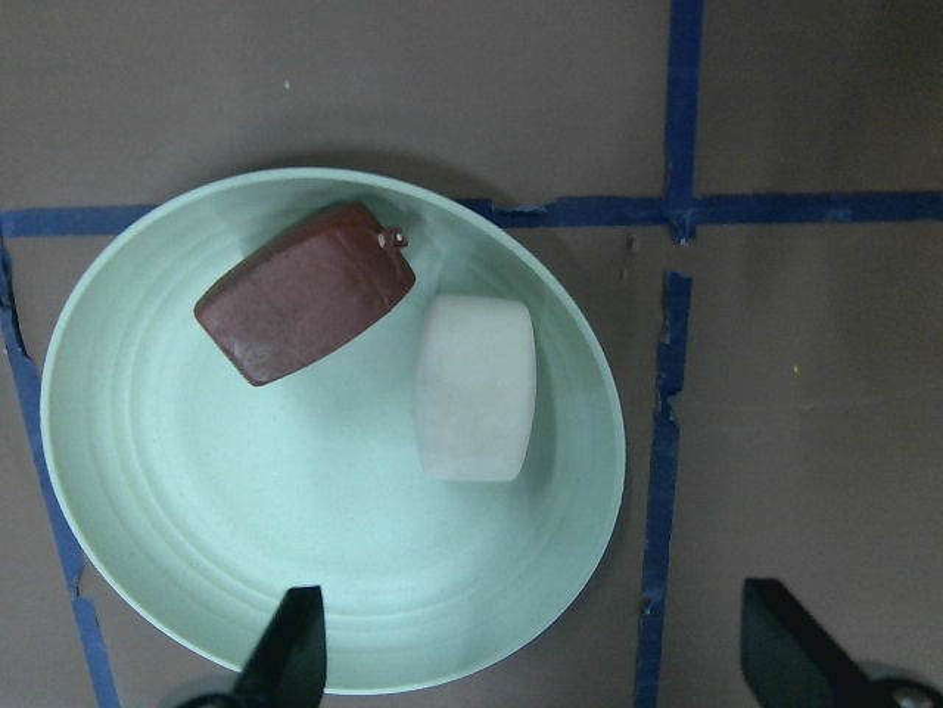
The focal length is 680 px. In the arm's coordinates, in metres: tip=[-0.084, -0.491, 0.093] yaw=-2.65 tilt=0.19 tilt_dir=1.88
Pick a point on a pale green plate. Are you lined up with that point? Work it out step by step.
Pale green plate: at (214, 493)
Going straight down, the gripper lands at: (521, 481)
Gap right in the image: about -0.118 m
Gap up in the image: about -0.023 m
Image right, in the arm's axes = (cos(yaw), sin(yaw)) = (cos(-2.65), sin(-2.65)) = (-0.882, -0.472)
Image up, in the arm's axes = (-sin(yaw), cos(yaw)) = (0.472, -0.882)
Move = gap right * image right + gap up * image up = -0.118 * (-0.882, -0.472) + (-0.023) * (0.472, -0.882) = (0.093, 0.076) m
Goal = tip + move = (-0.084, -0.491) + (0.093, 0.076) = (0.009, -0.415) m
Distance to move = sqrt(0.093^2 + 0.076^2) = 0.120 m
Lined up (within 0.02 m)? 0.120 >= 0.02, so no
